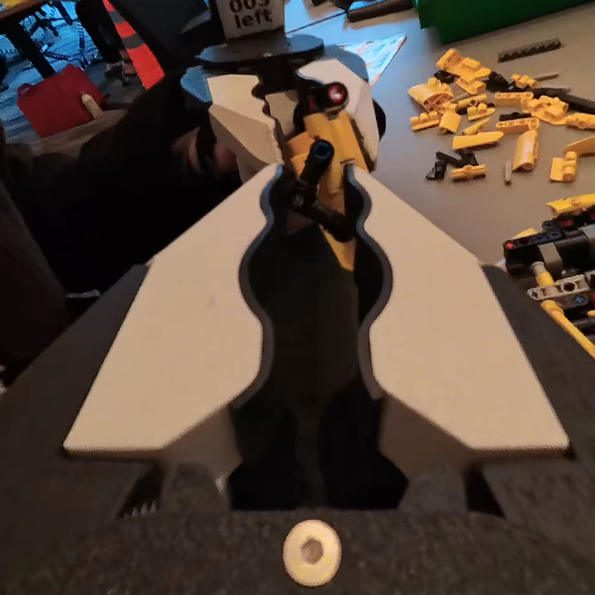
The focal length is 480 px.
What is the distance between the black-and-yellow sub-assembly at pixel x=321, y=193 and the surface at x=24, y=389, measured point to point? Tell me briefly.
Around 0.104 metres.

I'd like to know the distance between the surface at x=408, y=508 and the surface at x=477, y=471. Tell me briefly.
Looks like 0.011 metres.

How much further from the lens than the surface at x=477, y=471 is the surface at x=344, y=465? Tell me briefly.
Just about 0.167 metres.

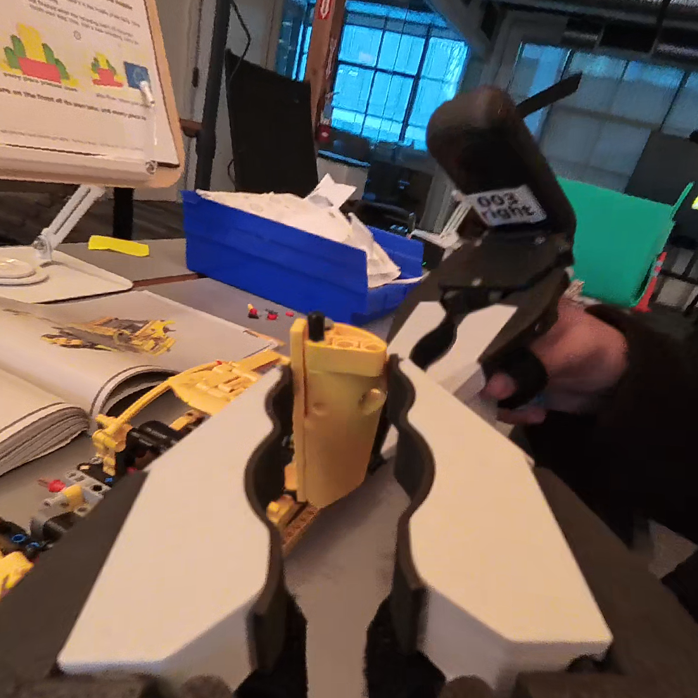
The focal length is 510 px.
What is the distance between the yellow panel at pixel x=335, y=425 and the black pin at pixel x=316, y=323, measured point to point? Tell me briefly.
Around 0.032 metres.

I'd like to know the distance between the surface at x=472, y=184 and the surface at x=380, y=366. Tell me briefly.
Looks like 0.188 metres.

How much further from the lens than the surface at x=644, y=647 is the black pin at pixel x=316, y=323? Tell me briefly.
Just about 0.082 metres.

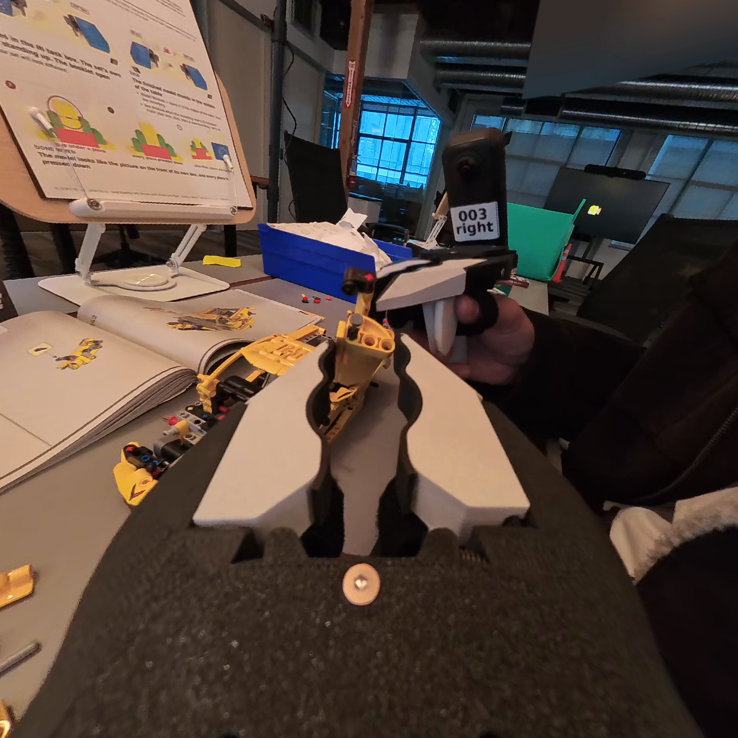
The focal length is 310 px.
What is the distance between the yellow Lego sub-assembly at pixel x=363, y=359 and the blue bin at pixel x=311, y=259, measured point to point? Tell me briefly.
Around 0.541 metres.

I'd like to know the distance between the surface at x=594, y=216 and the surface at x=642, y=443. Tell me briefly.
Looks like 5.978 metres.

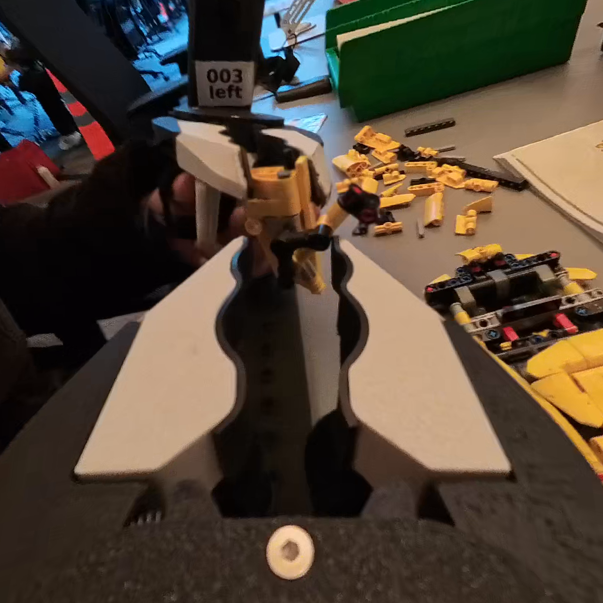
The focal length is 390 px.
What is the distance between the green bin at pixel x=462, y=43 and the surface at x=468, y=551, measured point to point? Tell me briefly.
Around 0.540 metres.

I'd like to know the distance between the surface at x=593, y=214 and the surface at x=258, y=301. Tell me briefly.
Looks like 0.257 metres.

